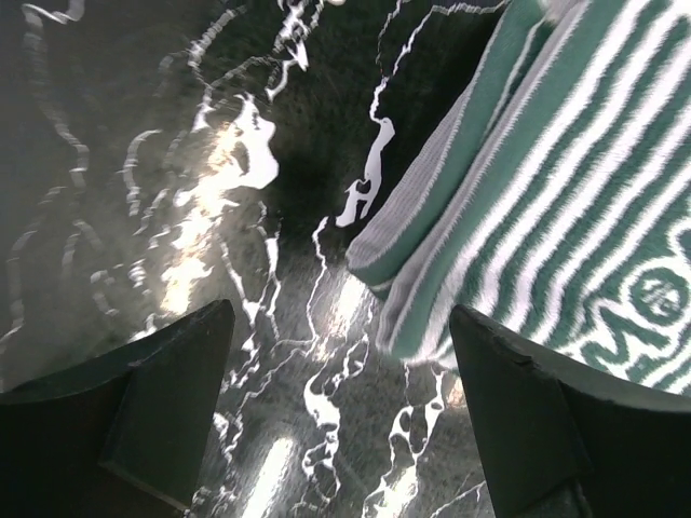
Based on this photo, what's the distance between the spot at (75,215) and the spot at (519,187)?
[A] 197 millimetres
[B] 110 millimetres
A

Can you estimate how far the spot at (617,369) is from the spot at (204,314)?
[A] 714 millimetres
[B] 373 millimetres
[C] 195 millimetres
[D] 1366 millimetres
C

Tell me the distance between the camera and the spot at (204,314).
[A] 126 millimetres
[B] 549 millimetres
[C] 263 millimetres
A

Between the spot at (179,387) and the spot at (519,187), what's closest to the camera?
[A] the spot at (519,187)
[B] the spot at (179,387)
B

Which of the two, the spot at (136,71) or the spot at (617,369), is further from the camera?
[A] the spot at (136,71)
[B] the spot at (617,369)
B

